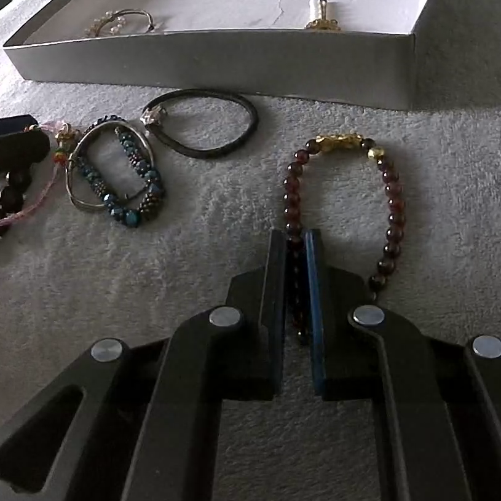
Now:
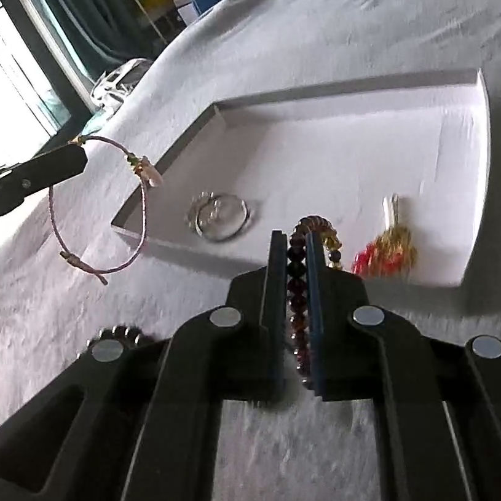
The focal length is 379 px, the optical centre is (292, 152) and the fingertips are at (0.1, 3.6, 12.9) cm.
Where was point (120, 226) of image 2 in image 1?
[12, 45]
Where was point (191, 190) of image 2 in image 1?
[95, 16]
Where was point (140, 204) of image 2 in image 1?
[38, 31]
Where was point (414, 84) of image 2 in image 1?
out of view
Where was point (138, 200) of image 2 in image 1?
[36, 24]
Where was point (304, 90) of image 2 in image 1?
out of view
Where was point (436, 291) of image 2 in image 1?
[373, 53]
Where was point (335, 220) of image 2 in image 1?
[250, 23]
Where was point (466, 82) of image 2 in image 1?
out of view
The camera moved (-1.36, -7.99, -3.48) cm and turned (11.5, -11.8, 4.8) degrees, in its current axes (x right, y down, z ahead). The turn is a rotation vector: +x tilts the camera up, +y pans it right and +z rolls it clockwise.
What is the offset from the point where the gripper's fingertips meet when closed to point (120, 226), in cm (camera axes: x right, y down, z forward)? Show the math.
Same point in image 1: (12, 45)
Lens distortion: too large to triangulate
Estimated depth ~ 31.6 cm
Right of the camera ~ -15.7 cm
Down from the camera ~ 6.8 cm
From the fingertips = (right, down, depth) - fingertips = (-15.7, 6.8, 31.6) - (0.1, 3.6, 12.9) = (-15.8, 3.2, 18.7) cm
Is that point where the fingertips would close? no
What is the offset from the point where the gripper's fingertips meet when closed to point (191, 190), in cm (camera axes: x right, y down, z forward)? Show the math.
Same point in image 1: (95, 16)
Lens distortion: too large to triangulate
Estimated depth ~ 36.9 cm
Right of the camera ~ -10.1 cm
Down from the camera ~ 3.8 cm
From the fingertips = (right, down, depth) - fingertips = (-10.1, 3.8, 36.9) - (0.1, 3.6, 12.9) = (-10.2, 0.2, 24.0) cm
Is that point where the fingertips would close? no
